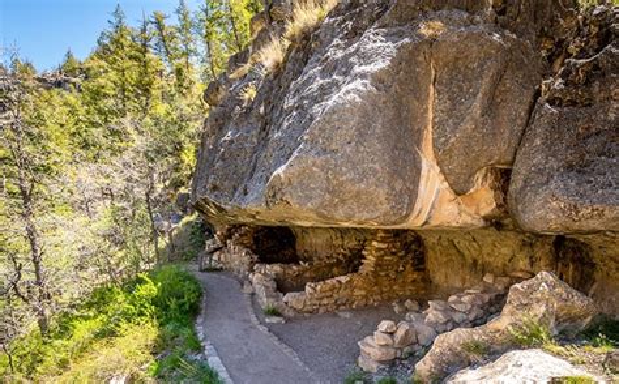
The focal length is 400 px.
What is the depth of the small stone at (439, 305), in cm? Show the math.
Opposite edges: (428, 304), (447, 306)
True size ≈ 30.2 cm
Apparent size = √((447 - 428)² + (306 - 304)²) = 19 px
Distance = focal length · true size / apparent size = 400 · 30.2 / 19 = 635.8 cm
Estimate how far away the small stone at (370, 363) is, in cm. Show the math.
Opposite edges: (358, 356), (383, 367)
True size ≈ 38.3 cm
Apparent size = √((383 - 358)² + (367 - 356)²) = 27 px
Distance = focal length · true size / apparent size = 400 · 38.3 / 27 = 567.4 cm
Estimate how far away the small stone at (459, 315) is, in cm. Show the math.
Opposite edges: (451, 316), (467, 316)
True size ≈ 23.4 cm
Apparent size = 467 - 451 = 16 px
Distance = focal length · true size / apparent size = 400 · 23.4 / 16 = 585.0 cm
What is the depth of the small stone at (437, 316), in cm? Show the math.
Opposite edges: (425, 317), (450, 318)
True size ≈ 38.0 cm
Apparent size = √((450 - 425)² + (318 - 317)²) = 25 px
Distance = focal length · true size / apparent size = 400 · 38.0 / 25 = 608.0 cm
